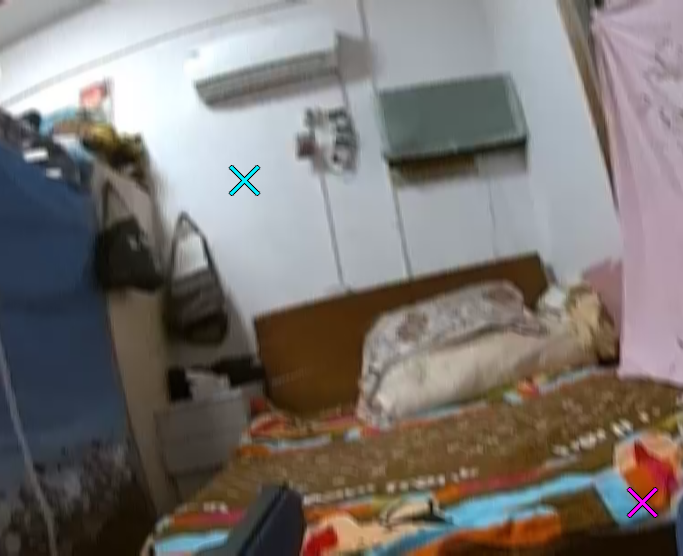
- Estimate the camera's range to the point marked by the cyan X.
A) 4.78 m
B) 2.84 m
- B) 2.84 m
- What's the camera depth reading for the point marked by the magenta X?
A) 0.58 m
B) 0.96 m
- A) 0.58 m
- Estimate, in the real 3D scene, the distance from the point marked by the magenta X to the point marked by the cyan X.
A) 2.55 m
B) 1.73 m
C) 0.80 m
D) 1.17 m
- A) 2.55 m
